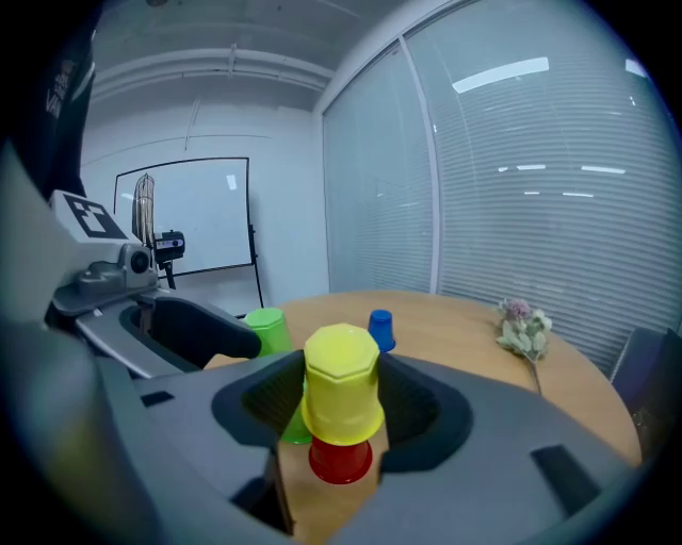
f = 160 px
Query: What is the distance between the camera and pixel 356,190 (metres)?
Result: About 1.098 metres
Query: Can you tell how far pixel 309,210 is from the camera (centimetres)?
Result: About 157.7 centimetres
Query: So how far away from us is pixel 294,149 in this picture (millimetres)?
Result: About 1445 millimetres
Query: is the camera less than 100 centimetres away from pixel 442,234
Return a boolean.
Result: True
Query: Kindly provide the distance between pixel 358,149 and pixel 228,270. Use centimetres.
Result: About 148.3 centimetres
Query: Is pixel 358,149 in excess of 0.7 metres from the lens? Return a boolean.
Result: True
